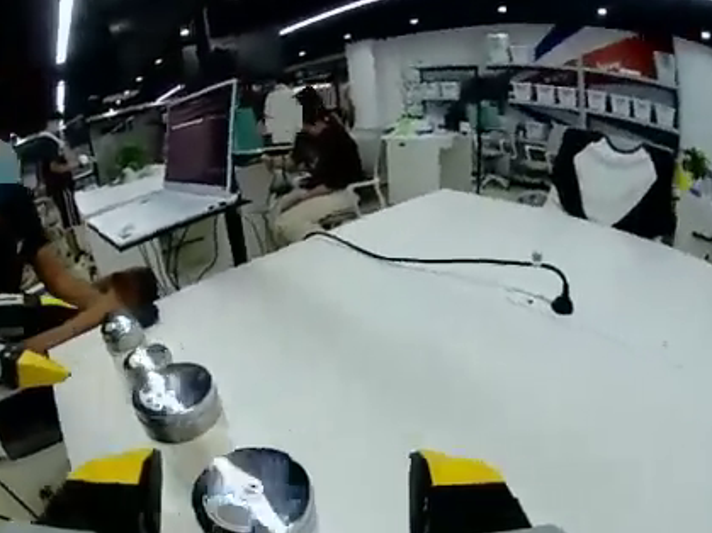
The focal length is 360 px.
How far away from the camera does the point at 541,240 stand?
0.748 meters

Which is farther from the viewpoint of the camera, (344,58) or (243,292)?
(344,58)

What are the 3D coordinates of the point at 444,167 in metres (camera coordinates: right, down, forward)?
(1.015, -1.107, 3.828)

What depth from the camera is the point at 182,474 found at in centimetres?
18.5

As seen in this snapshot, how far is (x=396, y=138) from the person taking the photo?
3.430m

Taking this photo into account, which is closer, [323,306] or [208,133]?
[323,306]

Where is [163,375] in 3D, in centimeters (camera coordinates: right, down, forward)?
(-12.1, 7.0, 19.7)

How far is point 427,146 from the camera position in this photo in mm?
3503

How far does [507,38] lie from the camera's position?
13.174 ft

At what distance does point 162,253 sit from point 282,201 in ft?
2.684

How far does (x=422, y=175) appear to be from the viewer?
359.9 centimetres

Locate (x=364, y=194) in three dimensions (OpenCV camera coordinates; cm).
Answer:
(6.4, -47.3, 232.3)

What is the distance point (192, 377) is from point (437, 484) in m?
0.174

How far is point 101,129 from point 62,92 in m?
0.966

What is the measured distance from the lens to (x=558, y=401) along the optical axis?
320mm

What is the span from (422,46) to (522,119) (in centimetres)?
202.0

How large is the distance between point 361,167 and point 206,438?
2.214m

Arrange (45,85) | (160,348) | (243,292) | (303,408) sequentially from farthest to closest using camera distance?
(45,85), (243,292), (303,408), (160,348)

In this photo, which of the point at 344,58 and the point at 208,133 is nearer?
the point at 208,133

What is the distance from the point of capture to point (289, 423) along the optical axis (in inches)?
12.34

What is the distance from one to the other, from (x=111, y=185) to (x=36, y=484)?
268.1 cm

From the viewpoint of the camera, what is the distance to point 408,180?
11.896 feet

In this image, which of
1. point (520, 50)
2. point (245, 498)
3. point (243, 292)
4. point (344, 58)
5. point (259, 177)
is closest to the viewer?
point (245, 498)
